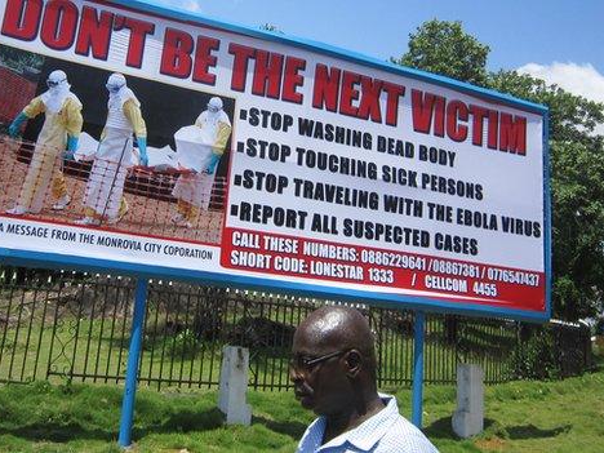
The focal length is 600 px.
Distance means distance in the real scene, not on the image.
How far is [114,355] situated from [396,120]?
9.01 meters

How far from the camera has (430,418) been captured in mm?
9187

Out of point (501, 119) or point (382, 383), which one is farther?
point (382, 383)

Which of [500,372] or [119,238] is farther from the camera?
[500,372]

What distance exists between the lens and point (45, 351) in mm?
13110

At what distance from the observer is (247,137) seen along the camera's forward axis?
678cm

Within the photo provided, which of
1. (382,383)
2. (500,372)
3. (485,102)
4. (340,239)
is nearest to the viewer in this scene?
(340,239)

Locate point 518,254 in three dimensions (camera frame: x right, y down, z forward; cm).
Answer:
(299, 39, 830)

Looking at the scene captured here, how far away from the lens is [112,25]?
6.34m

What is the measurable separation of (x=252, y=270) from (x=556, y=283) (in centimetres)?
1663

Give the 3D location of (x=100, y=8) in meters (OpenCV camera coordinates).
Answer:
(-2.12, -2.29, 6.34)

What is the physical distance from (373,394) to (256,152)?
16.8 feet

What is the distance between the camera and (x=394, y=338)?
41.7 ft

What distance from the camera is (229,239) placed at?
21.2 ft

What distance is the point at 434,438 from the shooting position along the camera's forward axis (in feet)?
26.7

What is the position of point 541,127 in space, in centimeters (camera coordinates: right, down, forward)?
(355, -147, 890)

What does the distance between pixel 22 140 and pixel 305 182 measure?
9.81ft

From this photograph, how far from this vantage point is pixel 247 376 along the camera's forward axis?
745 centimetres

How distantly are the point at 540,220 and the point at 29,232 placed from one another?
21.8ft

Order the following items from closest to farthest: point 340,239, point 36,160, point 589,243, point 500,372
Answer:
point 36,160, point 340,239, point 500,372, point 589,243

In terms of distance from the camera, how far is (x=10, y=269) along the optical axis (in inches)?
848

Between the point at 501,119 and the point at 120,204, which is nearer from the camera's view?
the point at 120,204

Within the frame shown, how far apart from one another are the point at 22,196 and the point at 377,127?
4182 millimetres
